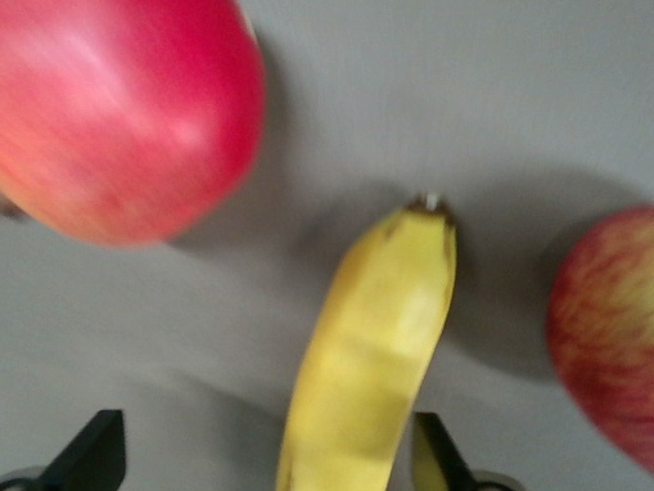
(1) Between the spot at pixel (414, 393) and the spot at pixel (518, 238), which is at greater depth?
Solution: the spot at pixel (518, 238)
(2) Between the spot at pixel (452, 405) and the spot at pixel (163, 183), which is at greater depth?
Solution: the spot at pixel (452, 405)
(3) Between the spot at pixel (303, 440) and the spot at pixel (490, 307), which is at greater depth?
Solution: the spot at pixel (490, 307)
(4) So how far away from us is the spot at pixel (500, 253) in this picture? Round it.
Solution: 18 centimetres
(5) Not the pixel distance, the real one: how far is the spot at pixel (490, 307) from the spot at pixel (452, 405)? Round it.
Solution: 4 centimetres
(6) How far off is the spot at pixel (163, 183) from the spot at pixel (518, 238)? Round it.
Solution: 12 centimetres
